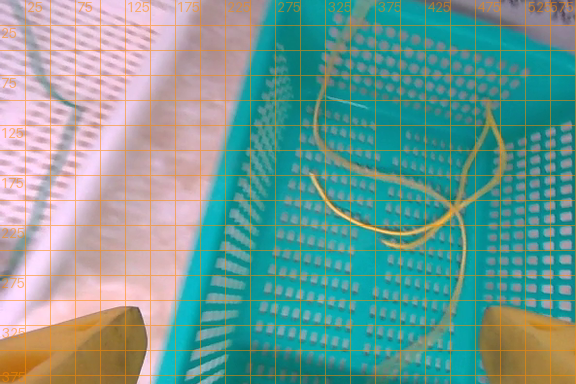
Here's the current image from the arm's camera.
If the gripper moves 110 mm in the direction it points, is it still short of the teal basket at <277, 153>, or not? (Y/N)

Y

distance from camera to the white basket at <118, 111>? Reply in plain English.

Depth: 227 mm.

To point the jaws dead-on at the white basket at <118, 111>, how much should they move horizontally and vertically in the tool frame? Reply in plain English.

115 mm to the left and 11 mm up, roughly.

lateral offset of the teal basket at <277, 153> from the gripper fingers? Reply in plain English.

Maybe 29 mm to the left.

